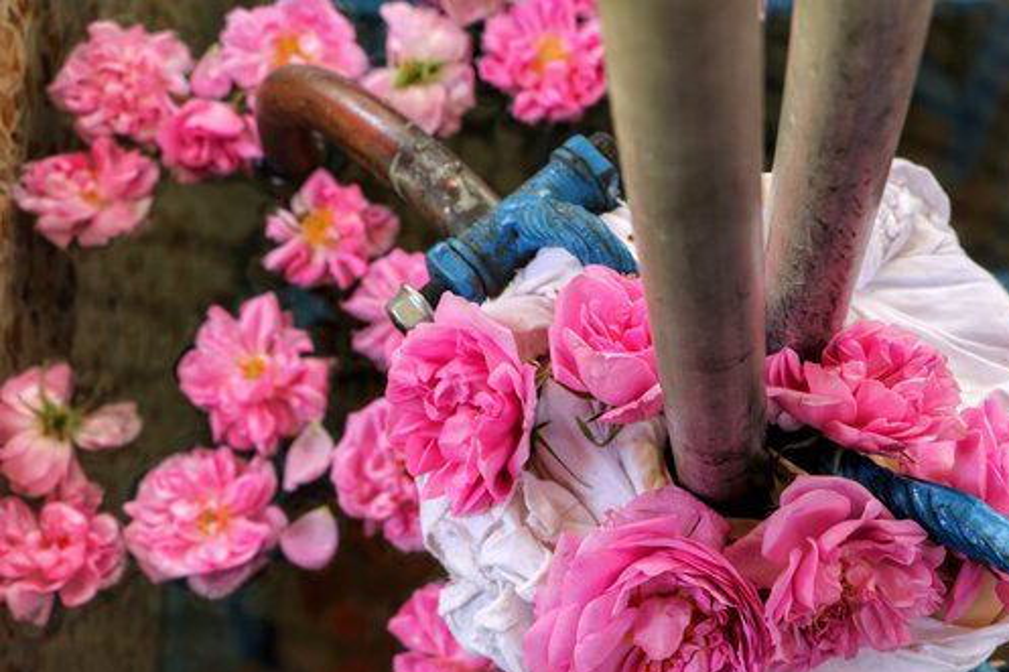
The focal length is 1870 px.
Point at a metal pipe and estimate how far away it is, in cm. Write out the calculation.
Location: (366, 145)
Endpoints: (258, 90), (492, 208)
Span in pixels = sqrt((492 - 258)^2 + (208 - 90)^2) = 262 px
Physical span: about 9.8 cm
Distance from the camera = focal length * physical span / span in pixels = 1870 * 9.8 / 262 = 69.9 cm
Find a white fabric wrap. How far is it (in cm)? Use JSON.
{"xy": [636, 465], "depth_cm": 55.7}
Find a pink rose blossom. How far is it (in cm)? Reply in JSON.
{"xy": [648, 622], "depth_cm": 51.9}
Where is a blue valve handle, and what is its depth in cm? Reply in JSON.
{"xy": [993, 534], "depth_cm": 50.4}
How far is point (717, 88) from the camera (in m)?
0.402
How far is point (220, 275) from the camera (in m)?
0.870
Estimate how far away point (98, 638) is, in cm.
79.0
